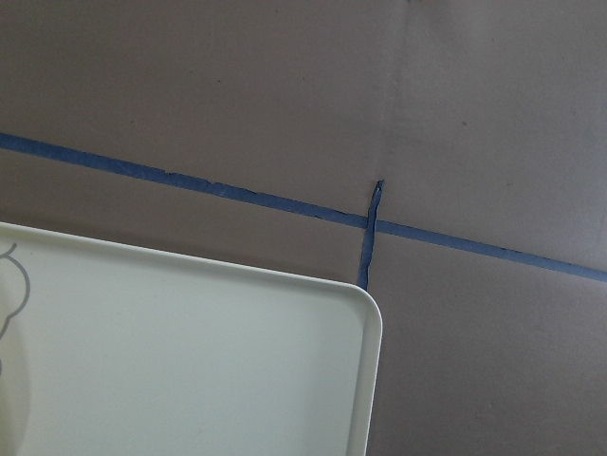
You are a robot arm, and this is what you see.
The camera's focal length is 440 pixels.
Estimate the camera's range to the surface at column 380, row 234. I need it in metres.
about 0.369 m

Estimate the camera's range to the surface at column 371, row 207. I need it in metres.
about 0.368 m

Estimate the camera's range to the surface at column 152, row 208. I need it in metres.
about 0.313 m

Estimate the camera's range to the surface at column 357, row 142. I need it in metres.
about 0.369 m

Estimate the camera's range to the surface at column 73, row 372. I need it in metres.
about 0.288 m

Estimate the camera's range to the surface at column 551, row 318. I need it in metres.
about 0.420 m

Camera-to-surface at column 348, row 396 range (metres)?
about 0.346 m

